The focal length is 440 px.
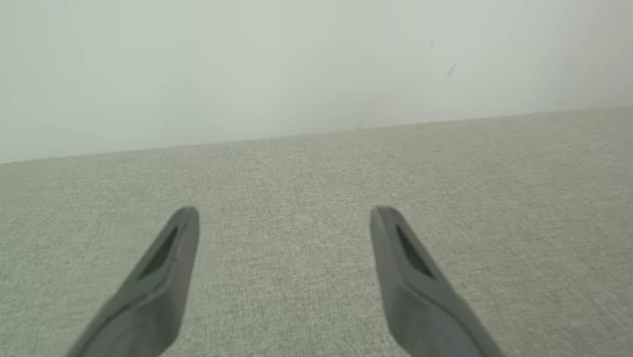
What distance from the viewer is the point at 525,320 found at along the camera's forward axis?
0.18m

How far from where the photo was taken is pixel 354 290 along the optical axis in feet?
0.65

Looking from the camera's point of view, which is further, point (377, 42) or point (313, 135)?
point (377, 42)

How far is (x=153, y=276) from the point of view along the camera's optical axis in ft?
0.27

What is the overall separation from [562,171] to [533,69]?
1.087ft

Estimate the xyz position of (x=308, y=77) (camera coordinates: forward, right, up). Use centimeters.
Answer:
(51.2, -1.2, 11.8)

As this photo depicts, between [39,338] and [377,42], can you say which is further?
[377,42]

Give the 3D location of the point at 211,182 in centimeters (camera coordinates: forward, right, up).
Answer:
(28.4, -7.1, -0.3)

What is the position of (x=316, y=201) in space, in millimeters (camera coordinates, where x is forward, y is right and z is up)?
(261, -2, -14)

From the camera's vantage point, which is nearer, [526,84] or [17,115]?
[17,115]

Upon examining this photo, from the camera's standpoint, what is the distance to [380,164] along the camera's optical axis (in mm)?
308

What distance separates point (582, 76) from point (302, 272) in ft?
1.84

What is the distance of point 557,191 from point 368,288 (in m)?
0.15

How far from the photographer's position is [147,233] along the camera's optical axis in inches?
9.15

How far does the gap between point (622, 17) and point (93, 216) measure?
2.148 ft

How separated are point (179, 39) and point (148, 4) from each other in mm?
45

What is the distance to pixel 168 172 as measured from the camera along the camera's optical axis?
302 mm

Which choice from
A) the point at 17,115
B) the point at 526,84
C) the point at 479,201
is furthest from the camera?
the point at 526,84

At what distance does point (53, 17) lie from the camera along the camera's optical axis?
41.8cm

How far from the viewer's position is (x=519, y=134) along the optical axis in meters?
0.37

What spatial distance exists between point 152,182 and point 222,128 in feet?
0.78

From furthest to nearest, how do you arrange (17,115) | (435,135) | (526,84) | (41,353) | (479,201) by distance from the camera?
(526,84), (17,115), (435,135), (479,201), (41,353)

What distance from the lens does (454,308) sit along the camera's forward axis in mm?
75
